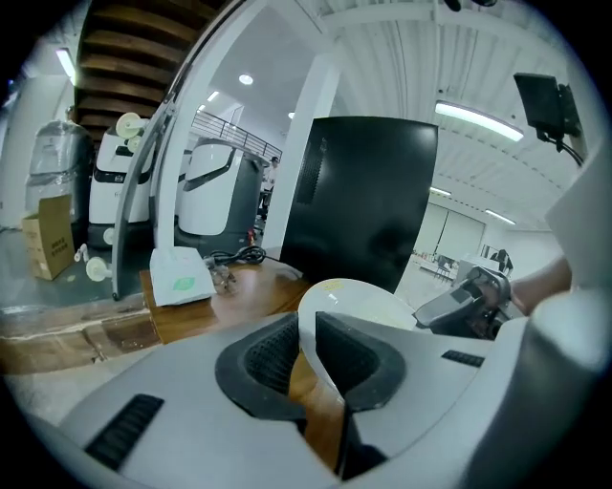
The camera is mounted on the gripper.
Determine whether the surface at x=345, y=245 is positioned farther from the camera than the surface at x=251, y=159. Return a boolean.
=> False
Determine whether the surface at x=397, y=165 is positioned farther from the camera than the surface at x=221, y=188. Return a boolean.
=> False
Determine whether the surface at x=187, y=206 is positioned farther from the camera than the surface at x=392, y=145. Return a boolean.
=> True
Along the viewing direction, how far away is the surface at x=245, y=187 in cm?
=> 133.4
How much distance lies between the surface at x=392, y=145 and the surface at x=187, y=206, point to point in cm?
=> 157.9
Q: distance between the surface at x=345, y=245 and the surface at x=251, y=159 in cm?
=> 138.0
